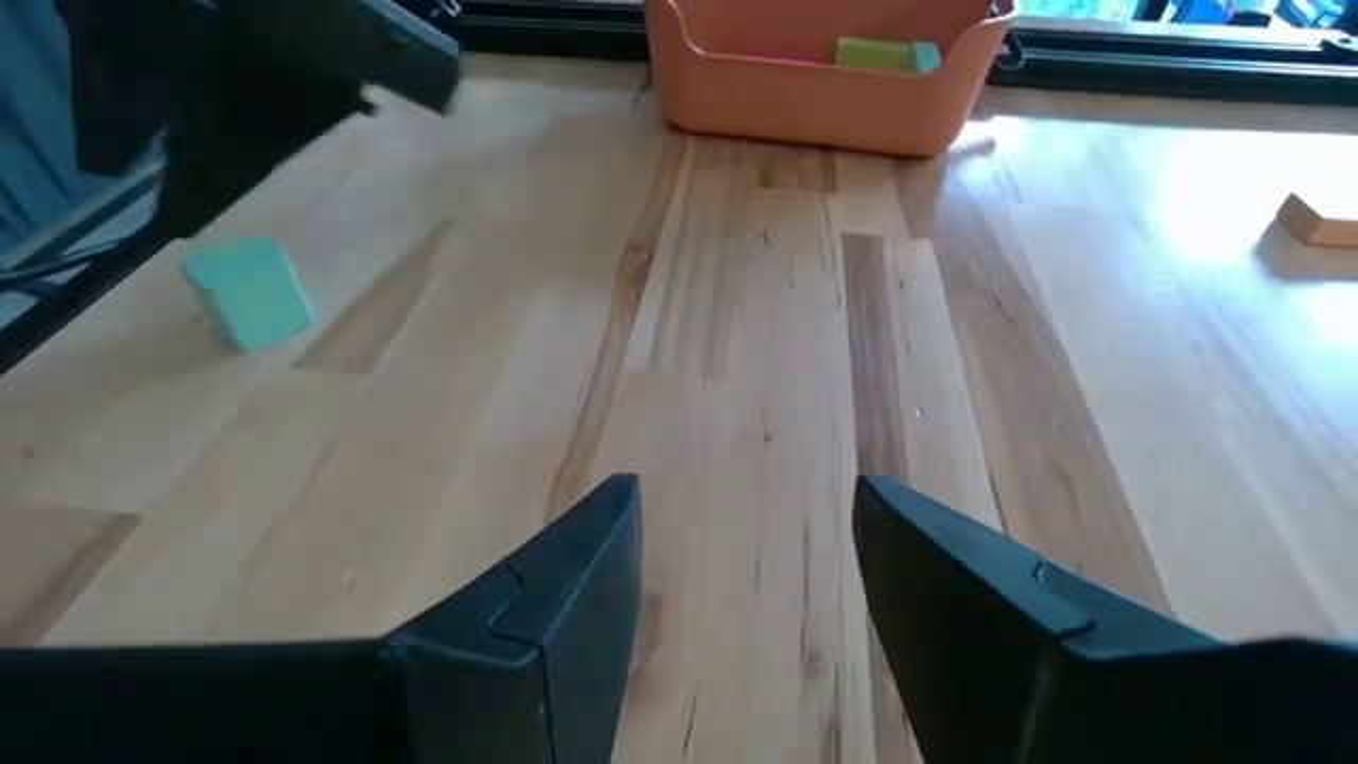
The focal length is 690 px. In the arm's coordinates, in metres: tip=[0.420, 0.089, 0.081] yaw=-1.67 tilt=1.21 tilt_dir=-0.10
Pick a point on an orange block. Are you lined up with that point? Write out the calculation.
Orange block: pixel (1318, 221)
Spot straight below the gripper: (729, 734)
Offset right in the picture ≈ 0.301 m
Offset up in the picture ≈ 0.240 m
Picture right, in the arm's axes = (cos(yaw), sin(yaw)) = (cos(-1.67), sin(-1.67)) = (-0.099, -0.995)
Picture up, in the arm's axes = (-sin(yaw), cos(yaw)) = (0.995, -0.099)
Move = offset right · picture right + offset up · picture up = 0.301 · (-0.099, -0.995) + 0.240 · (0.995, -0.099) = (0.209, -0.323) m
Target = tip + move = (0.420, 0.089) + (0.209, -0.323) = (0.629, -0.234) m
Distance to move = √(0.209² + (-0.323)²) = 0.385 m
Lined up (within 0.02 m)? 0.385 ≥ 0.02, so no
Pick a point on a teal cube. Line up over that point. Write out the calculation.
Teal cube: pixel (242, 276)
Spot straight below the gripper: (729, 734)
Offset right in the picture ≈ -0.175 m
Offset up in the picture ≈ 0.142 m
Picture right, in the arm's axes = (cos(yaw), sin(yaw)) = (cos(-1.67), sin(-1.67)) = (-0.099, -0.995)
Picture up, in the arm's axes = (-sin(yaw), cos(yaw)) = (0.995, -0.099)
Move = offset right · picture right + offset up · picture up = -0.175 · (-0.099, -0.995) + 0.142 · (0.995, -0.099) = (0.159, 0.160) m
Target = tip + move = (0.420, 0.089) + (0.159, 0.160) = (0.579, 0.249) m
Distance to move = √(0.159² + 0.160²) = 0.226 m
Lined up to begin with (within 0.02 m)? 0.226 ≥ 0.02, so no
